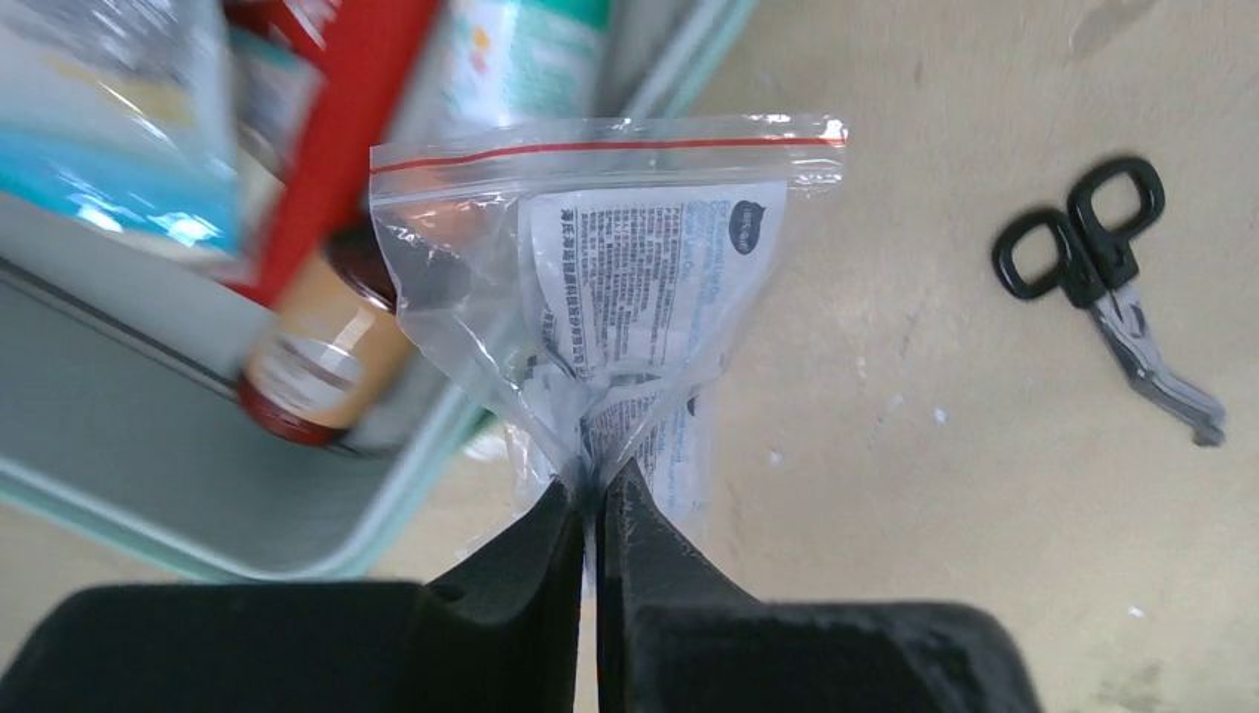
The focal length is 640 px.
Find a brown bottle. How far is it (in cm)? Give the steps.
Pixel: (334, 348)
Endpoints: (280, 299), (388, 382)
Size in pixels = sqrt((388 - 280)**2 + (382 - 299)**2) = 136 px
Real size ~ 4.2 cm
Distance from the camera = focal length * real size / size in pixels = 640 * 4.2 / 136 = 19.8 cm
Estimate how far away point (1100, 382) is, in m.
0.266
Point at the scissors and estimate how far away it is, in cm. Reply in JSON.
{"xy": [1094, 271], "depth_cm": 24.2}
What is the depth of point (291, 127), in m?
0.196
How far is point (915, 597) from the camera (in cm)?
30.9
